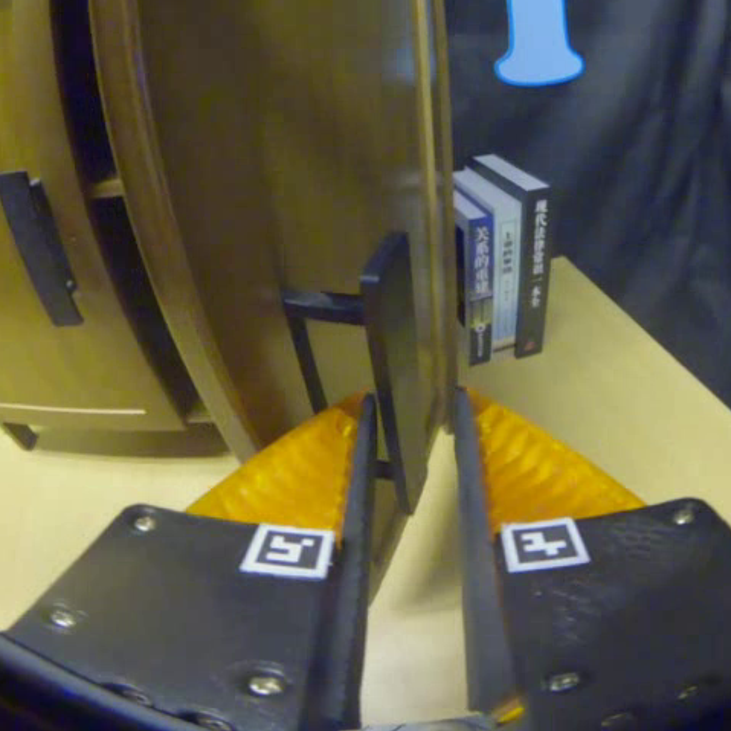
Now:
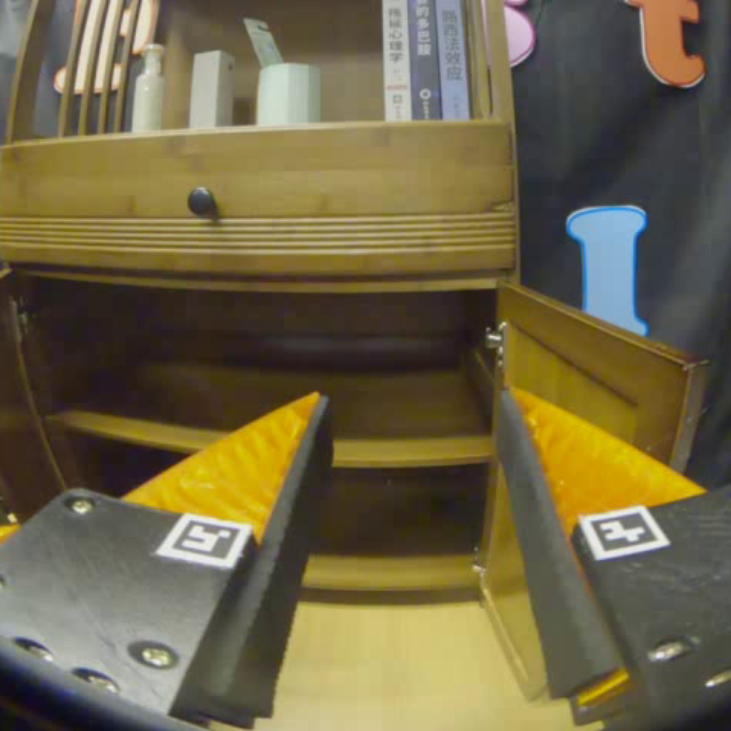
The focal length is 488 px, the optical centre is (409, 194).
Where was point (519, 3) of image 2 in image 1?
out of view
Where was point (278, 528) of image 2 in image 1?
on the gripper
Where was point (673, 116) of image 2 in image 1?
out of view
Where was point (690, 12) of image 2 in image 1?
out of view
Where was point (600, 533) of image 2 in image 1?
on the gripper
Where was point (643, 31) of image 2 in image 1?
out of view
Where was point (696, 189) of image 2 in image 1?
out of view
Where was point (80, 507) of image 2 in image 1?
on the gripper
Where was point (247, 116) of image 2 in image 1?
out of view
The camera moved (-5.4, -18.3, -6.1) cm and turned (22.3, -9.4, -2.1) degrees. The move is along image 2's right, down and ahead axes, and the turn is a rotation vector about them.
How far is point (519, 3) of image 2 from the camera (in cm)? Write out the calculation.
Same point in image 1: out of view, so can't triangulate
Estimated depth ~ 85.5 cm
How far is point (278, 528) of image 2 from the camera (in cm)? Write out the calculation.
Same point in image 1: it moves with the camera, so can't triangulate
Estimated depth ~ 7.6 cm
